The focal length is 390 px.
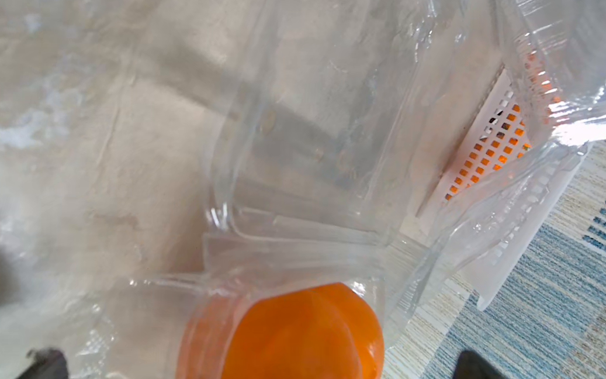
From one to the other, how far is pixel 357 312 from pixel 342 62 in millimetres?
98

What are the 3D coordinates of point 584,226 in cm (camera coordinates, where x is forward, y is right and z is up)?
(65.8, 42.7, -4.8)

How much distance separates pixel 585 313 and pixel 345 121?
0.647m

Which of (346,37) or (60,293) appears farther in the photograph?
(346,37)

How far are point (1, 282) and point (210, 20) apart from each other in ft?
0.252

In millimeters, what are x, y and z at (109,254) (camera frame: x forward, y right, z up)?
(110, -56, -17)

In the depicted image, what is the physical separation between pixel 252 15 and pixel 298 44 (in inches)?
1.07

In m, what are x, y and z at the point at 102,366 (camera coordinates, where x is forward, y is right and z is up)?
(0.137, -0.070, -0.057)

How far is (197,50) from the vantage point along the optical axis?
0.096m

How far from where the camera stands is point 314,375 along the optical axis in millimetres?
135

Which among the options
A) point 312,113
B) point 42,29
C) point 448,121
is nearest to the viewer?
point 42,29

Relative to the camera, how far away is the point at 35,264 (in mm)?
92

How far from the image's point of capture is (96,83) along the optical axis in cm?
7.9

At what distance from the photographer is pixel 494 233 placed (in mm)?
447

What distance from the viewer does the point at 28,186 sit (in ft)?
0.261

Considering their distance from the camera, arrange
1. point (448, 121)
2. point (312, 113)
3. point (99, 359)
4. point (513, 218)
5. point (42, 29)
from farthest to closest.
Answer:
point (513, 218) > point (448, 121) > point (312, 113) > point (99, 359) > point (42, 29)

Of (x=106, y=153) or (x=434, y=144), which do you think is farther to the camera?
(x=434, y=144)

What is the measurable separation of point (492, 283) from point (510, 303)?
1.024 feet

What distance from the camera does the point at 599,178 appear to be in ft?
2.128

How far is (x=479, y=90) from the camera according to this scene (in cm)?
42.4

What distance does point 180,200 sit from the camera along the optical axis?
0.402ft

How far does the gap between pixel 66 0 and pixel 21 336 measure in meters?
0.083

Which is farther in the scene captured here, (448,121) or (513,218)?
(513,218)
